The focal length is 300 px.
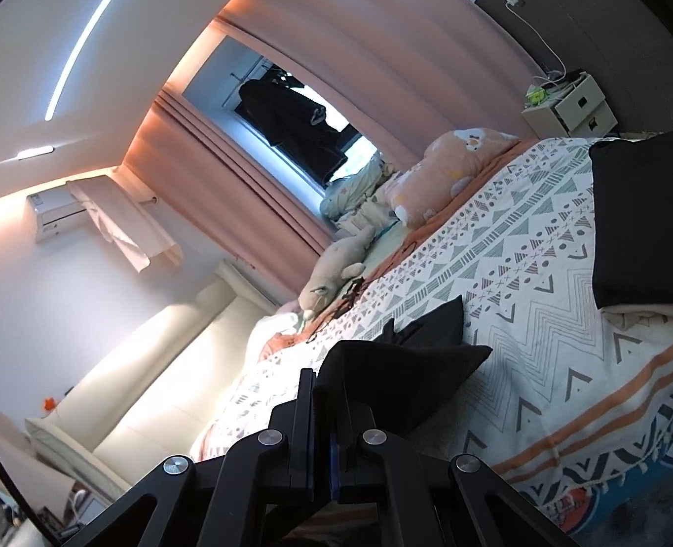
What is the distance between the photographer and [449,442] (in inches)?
12.47

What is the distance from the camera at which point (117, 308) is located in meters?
1.40

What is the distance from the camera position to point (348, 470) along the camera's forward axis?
2.63 inches

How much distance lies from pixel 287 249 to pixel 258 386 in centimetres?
109.3

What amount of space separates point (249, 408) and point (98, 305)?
1.09 meters

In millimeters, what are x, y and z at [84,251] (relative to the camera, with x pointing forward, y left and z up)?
(1429, 1576, 184)

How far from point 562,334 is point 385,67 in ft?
5.82

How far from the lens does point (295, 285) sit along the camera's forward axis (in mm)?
2146

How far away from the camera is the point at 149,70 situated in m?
1.35

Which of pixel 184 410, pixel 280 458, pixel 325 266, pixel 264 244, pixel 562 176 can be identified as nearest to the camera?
pixel 280 458

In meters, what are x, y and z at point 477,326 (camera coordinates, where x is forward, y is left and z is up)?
(0.473, -0.241, -0.086)

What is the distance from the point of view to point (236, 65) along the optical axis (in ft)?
6.76

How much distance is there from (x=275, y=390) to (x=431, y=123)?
64.46 inches

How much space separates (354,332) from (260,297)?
1.34m

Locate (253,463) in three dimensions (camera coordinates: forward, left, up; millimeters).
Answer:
(64, 21, -47)

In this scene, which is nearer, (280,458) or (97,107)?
(280,458)

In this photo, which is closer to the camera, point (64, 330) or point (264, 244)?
point (64, 330)

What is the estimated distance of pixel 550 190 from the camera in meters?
0.58

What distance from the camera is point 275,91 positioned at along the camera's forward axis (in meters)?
2.08

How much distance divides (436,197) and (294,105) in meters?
1.52

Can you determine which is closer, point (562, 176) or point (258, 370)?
point (562, 176)

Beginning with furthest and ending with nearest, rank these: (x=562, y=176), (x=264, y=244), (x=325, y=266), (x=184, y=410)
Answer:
(x=264, y=244) > (x=325, y=266) > (x=184, y=410) > (x=562, y=176)

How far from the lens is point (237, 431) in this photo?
932mm
